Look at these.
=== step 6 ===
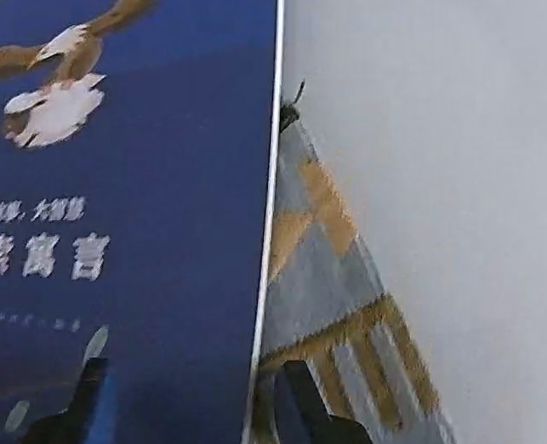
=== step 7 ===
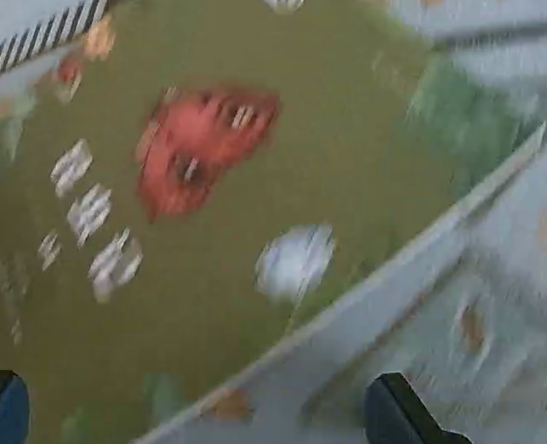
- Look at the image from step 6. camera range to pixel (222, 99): 145 mm
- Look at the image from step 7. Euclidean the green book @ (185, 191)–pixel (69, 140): 66 mm
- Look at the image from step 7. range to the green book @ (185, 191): 168 mm
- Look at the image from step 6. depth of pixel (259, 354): 124 mm
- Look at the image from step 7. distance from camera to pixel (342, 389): 128 mm
